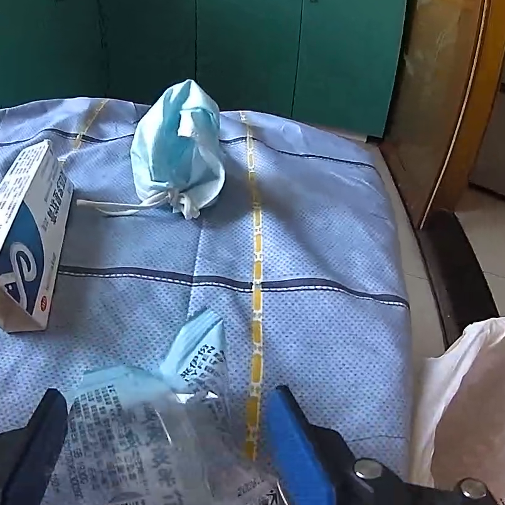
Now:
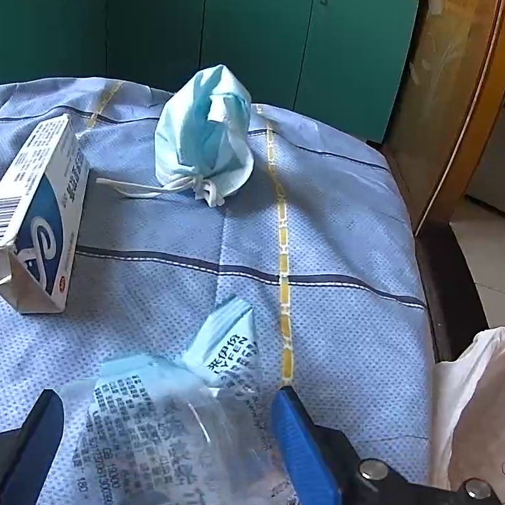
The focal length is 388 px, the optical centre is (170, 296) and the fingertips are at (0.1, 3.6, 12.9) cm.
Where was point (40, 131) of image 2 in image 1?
[22, 158]
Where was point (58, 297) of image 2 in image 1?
[40, 315]
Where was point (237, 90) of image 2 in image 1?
[205, 104]
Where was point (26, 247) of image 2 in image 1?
[6, 272]
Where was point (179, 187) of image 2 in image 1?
[156, 203]
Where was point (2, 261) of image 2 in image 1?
out of view
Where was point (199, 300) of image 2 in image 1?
[172, 312]
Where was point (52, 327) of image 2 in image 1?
[35, 344]
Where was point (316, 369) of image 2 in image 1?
[287, 372]
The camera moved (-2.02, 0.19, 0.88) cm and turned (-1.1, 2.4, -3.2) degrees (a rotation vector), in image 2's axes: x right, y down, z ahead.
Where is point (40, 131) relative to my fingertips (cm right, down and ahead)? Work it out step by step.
In image 1: (22, 158)
Lens distortion: large, but it mostly cancels out here
Corrected for the turn = (22, 158) rotated by (1.1, -2.4, 3.2) degrees = (10, 138)
Disparity in x = 10 - 40 = -30 px
Pixels from centre = 10 - 170 = -160 px
Depth = (focal length * move right - pixels from centre * move ahead) / disparity = (388 * (-2.02) - (-160) * 0.88) / (-30) = (-783.76 - (-140.8)) / (-30) = -642.96 / (-30) = 21.4 cm
Right of the camera: about -8.1 cm
Down from the camera: about -10.2 cm
Offset = (right, down, depth) - fingertips = (-8.1, -10.2, 21.4) - (0.1, 3.6, 12.9) = (-8.2, -13.8, 8.5) cm
Would the fingertips close on that exact spot? no
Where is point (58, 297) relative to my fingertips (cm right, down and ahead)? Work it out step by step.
In image 1: (40, 315)
Lens distortion: too large to triangulate
Depth by eye: about 16.2 cm
Right of the camera = (x - centre x) * depth / focal length = (58 - 170) * 16.2 / 388 = -4.7 cm
Down from the camera = (y - centre y) * depth / focal length = (297 - 296) * 16.2 / 388 = 0.0 cm
Offset = (right, down, depth) - fingertips = (-4.7, 0.0, 16.2) - (0.1, 3.6, 12.9) = (-4.8, -3.6, 3.3) cm
Would the fingertips close on that exact spot? no
